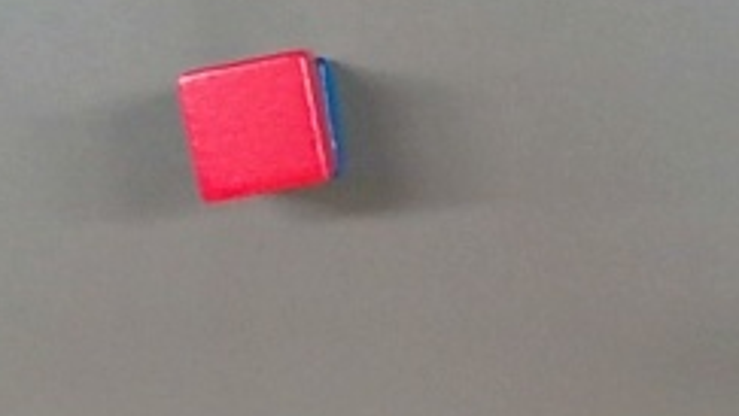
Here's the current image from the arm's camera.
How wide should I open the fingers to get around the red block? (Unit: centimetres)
About 5.6 cm
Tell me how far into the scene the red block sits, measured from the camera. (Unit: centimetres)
About 44.7 cm
